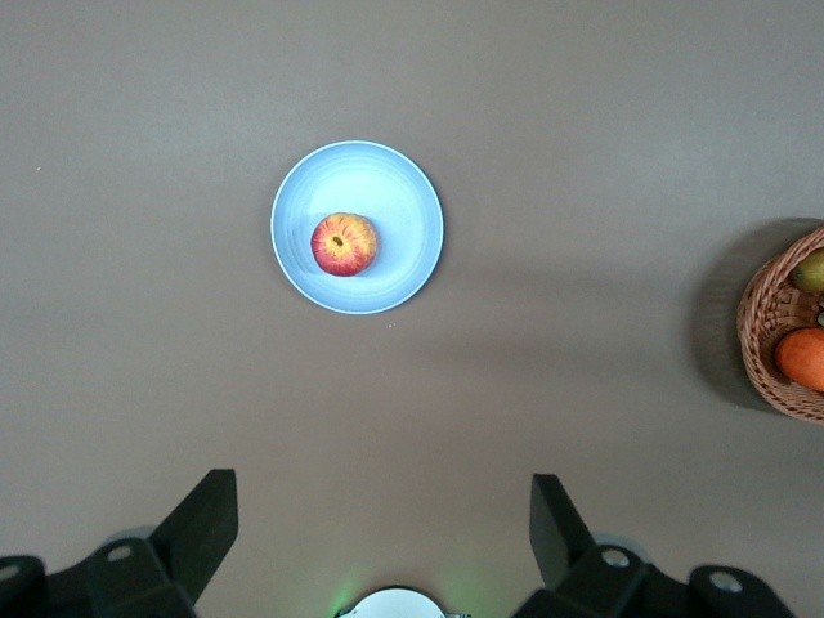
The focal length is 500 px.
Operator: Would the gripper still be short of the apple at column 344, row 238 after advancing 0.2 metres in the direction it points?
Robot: yes
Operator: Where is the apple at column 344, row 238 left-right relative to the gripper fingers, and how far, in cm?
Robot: Maybe 6.8 centimetres to the left.
